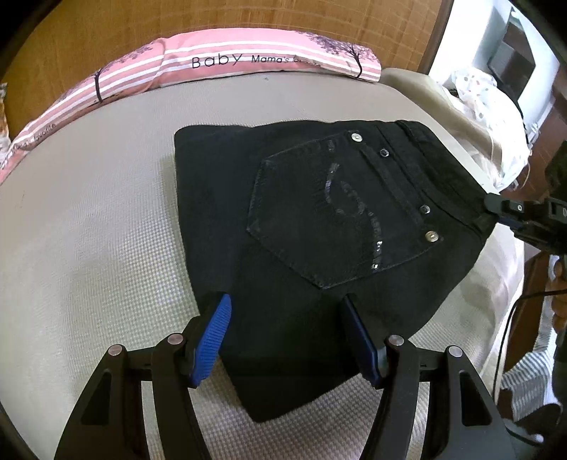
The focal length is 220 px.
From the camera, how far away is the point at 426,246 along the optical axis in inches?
5.69

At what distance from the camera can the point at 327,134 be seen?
0.596ft

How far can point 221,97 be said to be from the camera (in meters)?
0.284

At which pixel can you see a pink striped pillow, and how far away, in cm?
[212,59], 28.2 cm

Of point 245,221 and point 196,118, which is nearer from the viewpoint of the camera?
point 245,221

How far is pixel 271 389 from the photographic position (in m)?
0.105

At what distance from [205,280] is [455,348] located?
140 mm

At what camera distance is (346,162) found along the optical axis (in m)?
0.172

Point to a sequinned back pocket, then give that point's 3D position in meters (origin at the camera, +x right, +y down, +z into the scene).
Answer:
(337, 212), at (0.038, -0.019, 0.154)

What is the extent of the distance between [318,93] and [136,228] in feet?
1.227

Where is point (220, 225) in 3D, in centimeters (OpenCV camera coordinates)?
(-4.4, -0.9, 14.3)

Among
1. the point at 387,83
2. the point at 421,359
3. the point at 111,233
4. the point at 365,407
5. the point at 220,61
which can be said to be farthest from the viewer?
the point at 387,83

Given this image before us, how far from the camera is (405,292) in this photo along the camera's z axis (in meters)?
0.129

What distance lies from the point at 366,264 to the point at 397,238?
35 mm

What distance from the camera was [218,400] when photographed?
0.354 feet

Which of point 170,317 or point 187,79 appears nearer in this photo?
point 170,317

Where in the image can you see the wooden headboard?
(247,17)

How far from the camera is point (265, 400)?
10.2 cm

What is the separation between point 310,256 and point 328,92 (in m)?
0.373

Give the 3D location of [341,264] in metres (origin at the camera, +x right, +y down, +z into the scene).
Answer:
(0.036, 0.017, 0.137)

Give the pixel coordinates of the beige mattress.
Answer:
(88, 219)
